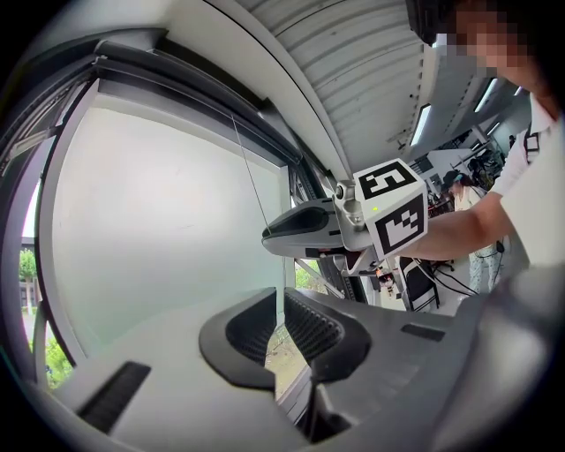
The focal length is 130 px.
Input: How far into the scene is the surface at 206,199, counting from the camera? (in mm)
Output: 355 mm
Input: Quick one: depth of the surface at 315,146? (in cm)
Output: 161.9 cm
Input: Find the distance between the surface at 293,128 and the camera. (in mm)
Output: 1250 mm
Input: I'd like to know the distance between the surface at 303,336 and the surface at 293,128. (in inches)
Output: 63.9 in
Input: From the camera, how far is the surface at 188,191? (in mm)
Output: 312 mm
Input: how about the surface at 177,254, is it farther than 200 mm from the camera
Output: Yes
